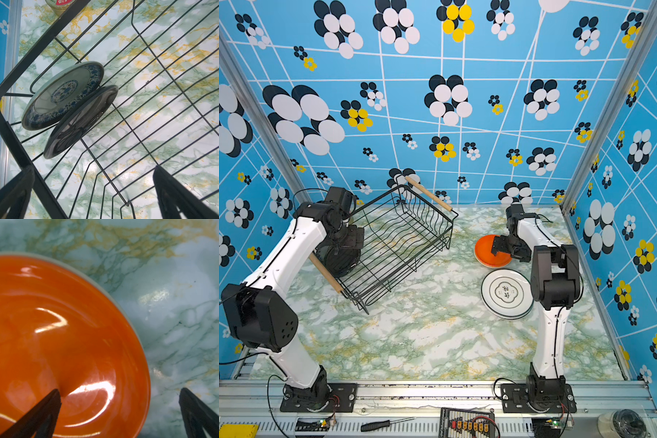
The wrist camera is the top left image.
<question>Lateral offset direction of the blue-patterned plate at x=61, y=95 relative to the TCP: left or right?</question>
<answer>Left</answer>
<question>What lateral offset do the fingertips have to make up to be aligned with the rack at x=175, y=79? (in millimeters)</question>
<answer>168 millimeters right</answer>
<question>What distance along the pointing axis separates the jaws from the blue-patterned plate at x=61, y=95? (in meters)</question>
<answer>Approximately 0.129 meters</answer>
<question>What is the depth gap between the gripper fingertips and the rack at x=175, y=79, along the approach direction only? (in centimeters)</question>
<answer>Approximately 17.5 centimeters</answer>
